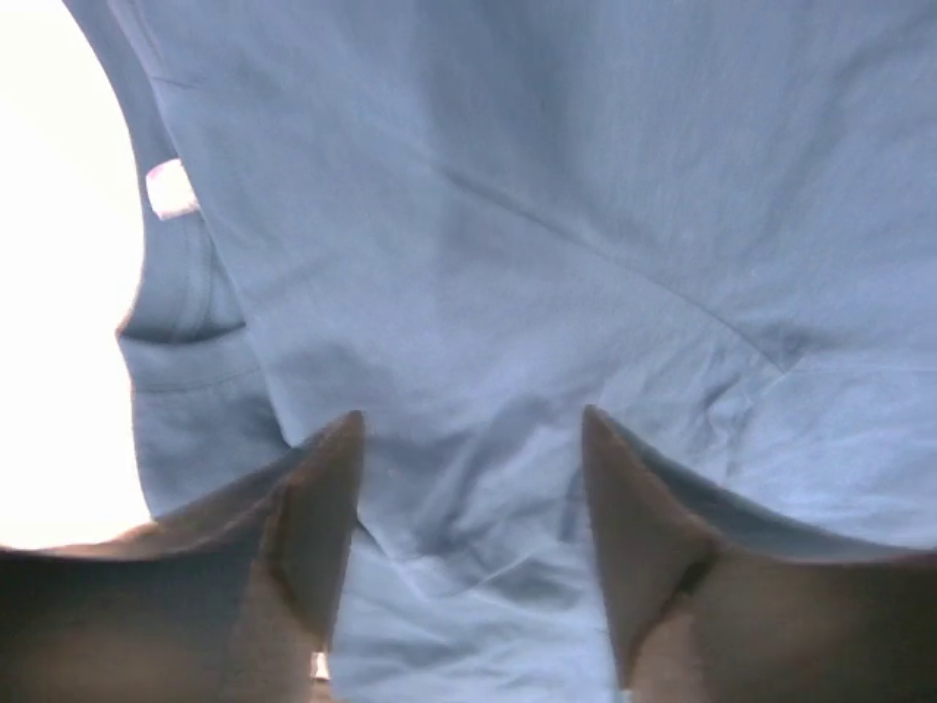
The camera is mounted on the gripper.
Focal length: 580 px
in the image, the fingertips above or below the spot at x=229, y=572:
above
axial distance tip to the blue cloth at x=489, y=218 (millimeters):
79
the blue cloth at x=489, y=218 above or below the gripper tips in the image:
above
